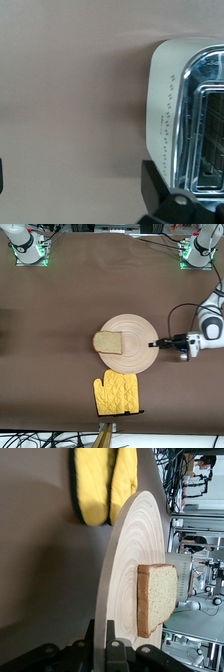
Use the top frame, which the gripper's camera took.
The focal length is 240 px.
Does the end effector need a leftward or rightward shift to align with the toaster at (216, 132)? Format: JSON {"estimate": "right"}
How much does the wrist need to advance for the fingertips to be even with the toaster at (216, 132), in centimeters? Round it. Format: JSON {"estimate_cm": 16}
